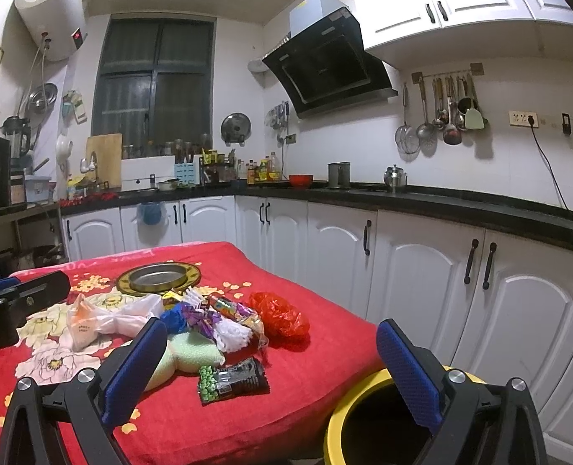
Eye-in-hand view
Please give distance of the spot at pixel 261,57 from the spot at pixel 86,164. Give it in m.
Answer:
2.01 metres
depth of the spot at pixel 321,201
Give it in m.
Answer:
1.08 metres
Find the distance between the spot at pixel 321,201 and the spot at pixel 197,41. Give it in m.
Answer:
2.36 metres
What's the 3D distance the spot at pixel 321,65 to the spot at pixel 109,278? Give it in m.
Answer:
1.62 metres
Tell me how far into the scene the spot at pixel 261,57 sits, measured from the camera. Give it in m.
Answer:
2.27 metres
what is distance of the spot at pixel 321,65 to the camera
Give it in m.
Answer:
1.39 metres
